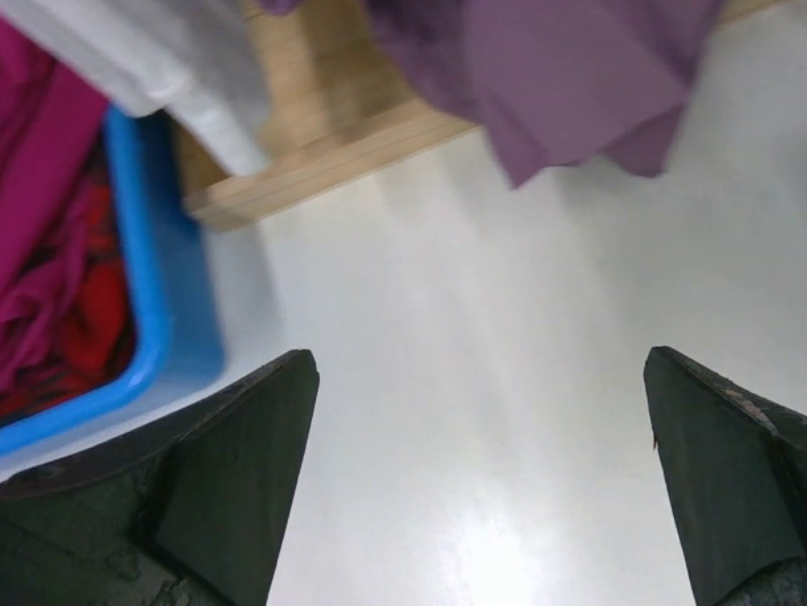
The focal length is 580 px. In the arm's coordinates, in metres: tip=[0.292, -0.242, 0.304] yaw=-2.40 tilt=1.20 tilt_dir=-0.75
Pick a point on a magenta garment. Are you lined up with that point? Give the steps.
Magenta garment: at (551, 53)
Going straight down, the gripper lands at: (561, 434)
Error right in the picture ≈ 0.019 m
Error up in the picture ≈ 0.142 m
Picture right, in the arm's axes = (cos(yaw), sin(yaw)) = (cos(-2.40), sin(-2.40)) = (-0.737, -0.675)
Picture up, in the arm's axes = (-sin(yaw), cos(yaw)) = (0.675, -0.737)
Move = error right × picture right + error up × picture up = 0.019 × (-0.737, -0.675) + 0.142 × (0.675, -0.737) = (0.082, -0.117) m
Target = tip + move = (0.292, -0.242) + (0.082, -0.117) = (0.374, -0.359) m
Length of the move = √(0.082² + (-0.117)²) = 0.143 m
Lined up (within 0.02 m)? 0.143 ≥ 0.02, so no
